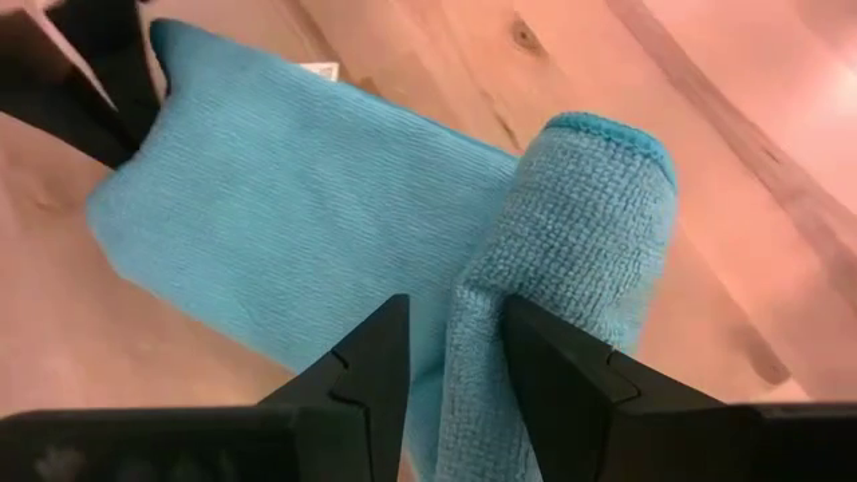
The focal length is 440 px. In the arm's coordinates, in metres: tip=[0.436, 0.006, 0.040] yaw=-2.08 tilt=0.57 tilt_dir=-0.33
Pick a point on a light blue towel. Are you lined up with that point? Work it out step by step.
Light blue towel: at (563, 255)
Spot straight below the gripper: (468, 312)
Gap right in the image ≈ 0.022 m
Gap up in the image ≈ 0.012 m
Image right, in the arm's axes = (cos(yaw), sin(yaw)) = (cos(-2.08), sin(-2.08)) = (-0.487, -0.873)
Image up, in the arm's axes = (-sin(yaw), cos(yaw)) = (0.873, -0.487)
Move = gap right × image right + gap up × image up = 0.022 × (-0.487, -0.873) + 0.012 × (0.873, -0.487) = (0.000, -0.025) m
Goal = tip + move = (0.436, 0.006) + (0.000, -0.025) = (0.436, -0.019) m
Length of the move = √(0.000² + (-0.025)²) = 0.025 m
Lined up (within 0.02 m)? 0.025 ≥ 0.02, so no
